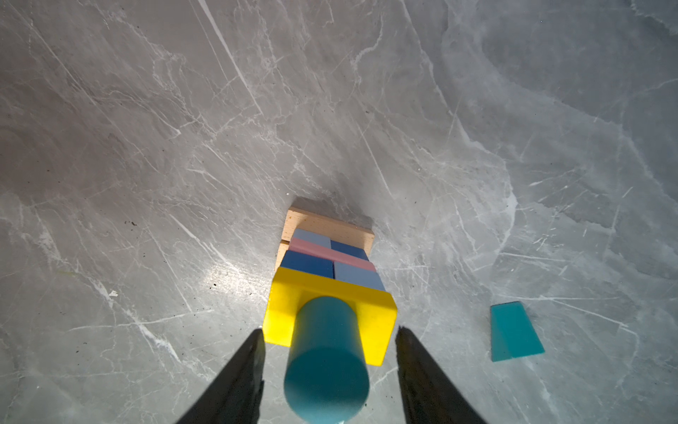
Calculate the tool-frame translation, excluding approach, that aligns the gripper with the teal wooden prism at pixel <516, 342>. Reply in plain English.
Shift 16.7cm to the right and 10.9cm down.
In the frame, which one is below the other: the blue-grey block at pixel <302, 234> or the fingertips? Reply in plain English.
The fingertips appear below the blue-grey block at pixel <302, 234> in the frame.
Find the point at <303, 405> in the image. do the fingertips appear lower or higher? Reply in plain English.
In the image, the fingertips appear higher than the point at <303, 405>.
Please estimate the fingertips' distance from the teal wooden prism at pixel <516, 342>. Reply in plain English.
About 21.3cm straight-line.
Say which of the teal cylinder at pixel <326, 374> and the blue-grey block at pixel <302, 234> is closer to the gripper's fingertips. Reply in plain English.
That's the teal cylinder.
